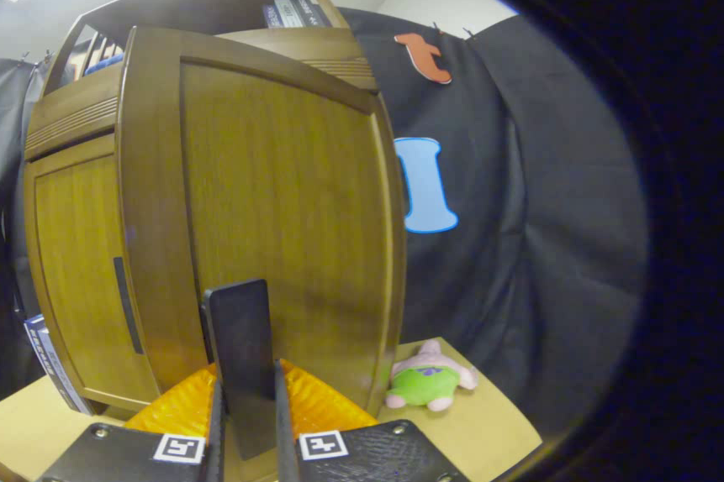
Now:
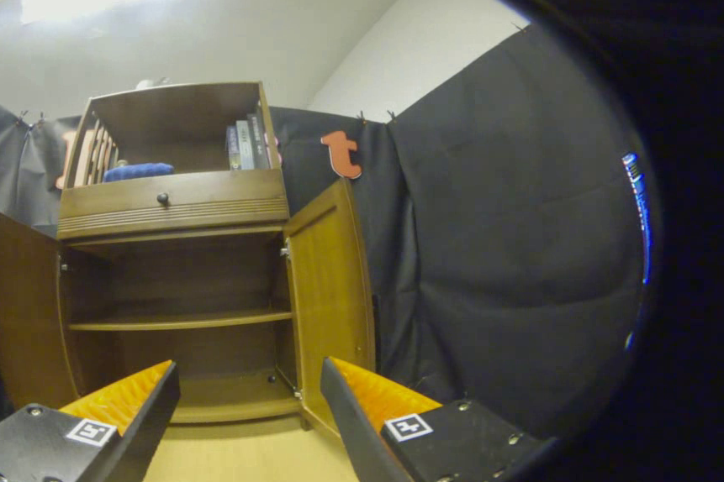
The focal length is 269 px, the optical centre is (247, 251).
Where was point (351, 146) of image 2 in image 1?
[432, 50]
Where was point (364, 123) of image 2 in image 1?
[440, 33]
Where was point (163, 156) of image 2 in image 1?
hidden
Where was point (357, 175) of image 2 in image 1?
[447, 80]
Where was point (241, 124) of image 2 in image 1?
[282, 2]
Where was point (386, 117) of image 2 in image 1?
[464, 34]
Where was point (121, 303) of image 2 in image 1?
hidden
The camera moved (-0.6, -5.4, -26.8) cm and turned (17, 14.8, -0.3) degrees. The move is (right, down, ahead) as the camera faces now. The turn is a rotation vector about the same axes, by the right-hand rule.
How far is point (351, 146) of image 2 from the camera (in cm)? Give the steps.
Match in image 1: (432, 50)
Lens distortion: too large to triangulate
Depth by eye: about 116.1 cm
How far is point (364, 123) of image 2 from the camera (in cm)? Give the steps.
Match in image 1: (440, 33)
Lens distortion: too large to triangulate
Depth by eye: about 123.4 cm
